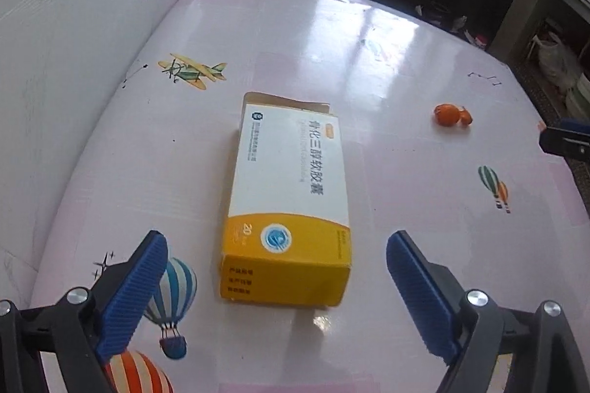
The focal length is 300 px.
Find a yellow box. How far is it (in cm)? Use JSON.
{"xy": [285, 241], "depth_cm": 15.5}
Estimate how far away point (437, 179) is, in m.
0.233
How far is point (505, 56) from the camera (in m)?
0.802
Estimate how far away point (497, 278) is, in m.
0.179
